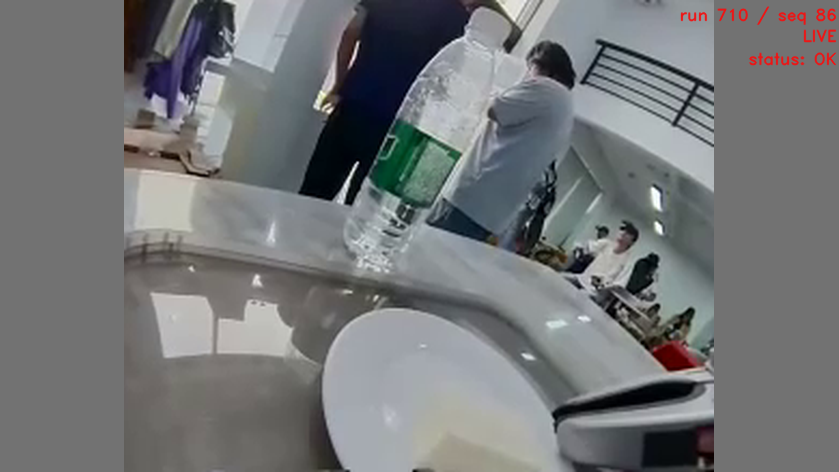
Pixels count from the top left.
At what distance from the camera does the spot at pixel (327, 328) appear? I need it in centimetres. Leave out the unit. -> 17.6
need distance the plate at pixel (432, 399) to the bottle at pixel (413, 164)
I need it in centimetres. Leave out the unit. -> 17.9
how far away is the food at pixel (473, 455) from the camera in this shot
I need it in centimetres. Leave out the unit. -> 14.1
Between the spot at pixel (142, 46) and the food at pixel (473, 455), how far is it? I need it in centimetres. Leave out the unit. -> 257.1
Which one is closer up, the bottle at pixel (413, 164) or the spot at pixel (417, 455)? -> spot at pixel (417, 455)
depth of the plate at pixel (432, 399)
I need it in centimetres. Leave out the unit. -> 14.5
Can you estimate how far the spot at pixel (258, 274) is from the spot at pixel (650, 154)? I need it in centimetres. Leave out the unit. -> 499.5
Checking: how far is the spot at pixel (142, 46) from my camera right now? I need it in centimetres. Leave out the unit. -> 152.5
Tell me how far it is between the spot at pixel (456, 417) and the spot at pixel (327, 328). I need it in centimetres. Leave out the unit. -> 8.9
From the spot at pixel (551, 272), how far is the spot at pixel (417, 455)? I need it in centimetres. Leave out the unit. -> 79.5
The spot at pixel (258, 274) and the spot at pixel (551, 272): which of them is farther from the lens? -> spot at pixel (551, 272)
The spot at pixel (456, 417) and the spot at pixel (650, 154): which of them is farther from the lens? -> spot at pixel (650, 154)
